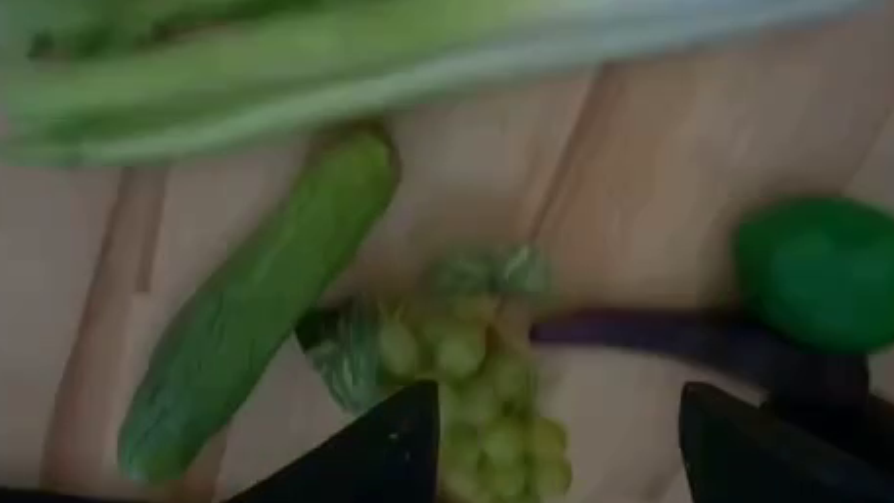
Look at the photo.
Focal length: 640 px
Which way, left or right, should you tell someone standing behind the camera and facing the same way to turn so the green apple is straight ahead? right
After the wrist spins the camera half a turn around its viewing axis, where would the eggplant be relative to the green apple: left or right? right
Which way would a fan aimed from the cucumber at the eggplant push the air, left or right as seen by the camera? right
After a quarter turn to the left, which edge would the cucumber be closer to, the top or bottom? bottom
